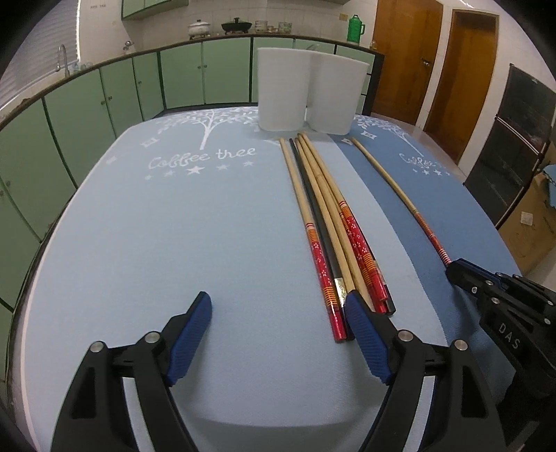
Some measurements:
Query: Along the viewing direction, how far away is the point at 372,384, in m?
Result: Close to 0.092 meters.
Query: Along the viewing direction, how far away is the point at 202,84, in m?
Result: Close to 1.575 meters.
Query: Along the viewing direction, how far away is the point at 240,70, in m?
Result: Close to 1.488 meters.
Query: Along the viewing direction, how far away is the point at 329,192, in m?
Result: Close to 0.184 meters.
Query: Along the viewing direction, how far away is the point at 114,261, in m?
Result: Close to 0.130 meters.
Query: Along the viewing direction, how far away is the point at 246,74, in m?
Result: Close to 1.521 meters.
